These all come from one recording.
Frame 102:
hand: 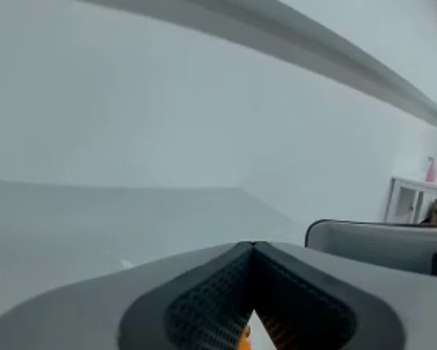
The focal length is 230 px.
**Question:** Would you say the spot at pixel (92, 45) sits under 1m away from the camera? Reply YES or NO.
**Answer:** YES

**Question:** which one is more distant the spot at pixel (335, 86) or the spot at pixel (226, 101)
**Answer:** the spot at pixel (335, 86)

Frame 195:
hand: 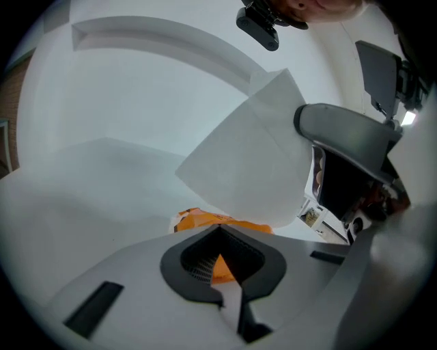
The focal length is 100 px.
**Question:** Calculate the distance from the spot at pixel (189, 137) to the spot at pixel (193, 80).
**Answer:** 0.38m

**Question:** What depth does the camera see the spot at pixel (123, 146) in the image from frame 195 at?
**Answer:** 0.47m

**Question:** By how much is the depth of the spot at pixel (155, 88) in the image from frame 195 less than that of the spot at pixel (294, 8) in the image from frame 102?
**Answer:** 0.26m

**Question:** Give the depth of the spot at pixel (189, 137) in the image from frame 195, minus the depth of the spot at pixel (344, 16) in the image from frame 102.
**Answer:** -0.18m

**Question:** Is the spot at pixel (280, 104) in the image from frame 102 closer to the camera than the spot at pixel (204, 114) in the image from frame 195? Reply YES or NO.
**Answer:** NO

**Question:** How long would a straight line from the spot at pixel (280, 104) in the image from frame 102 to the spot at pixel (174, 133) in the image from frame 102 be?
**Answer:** 0.50m

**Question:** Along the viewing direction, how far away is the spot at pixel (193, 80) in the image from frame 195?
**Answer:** 0.51m

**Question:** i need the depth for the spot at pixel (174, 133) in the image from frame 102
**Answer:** 0.84m

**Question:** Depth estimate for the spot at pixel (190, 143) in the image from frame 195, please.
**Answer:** 0.68m

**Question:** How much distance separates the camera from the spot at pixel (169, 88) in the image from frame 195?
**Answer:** 0.49m

